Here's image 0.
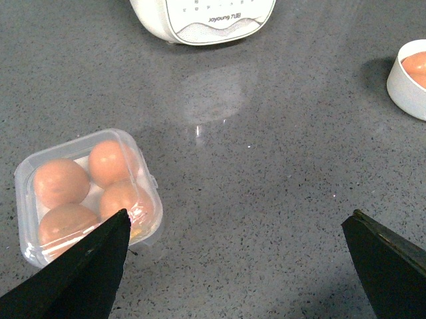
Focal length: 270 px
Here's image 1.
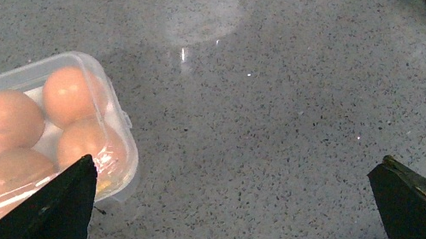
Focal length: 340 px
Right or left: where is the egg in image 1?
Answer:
left
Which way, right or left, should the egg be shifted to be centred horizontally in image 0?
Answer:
right
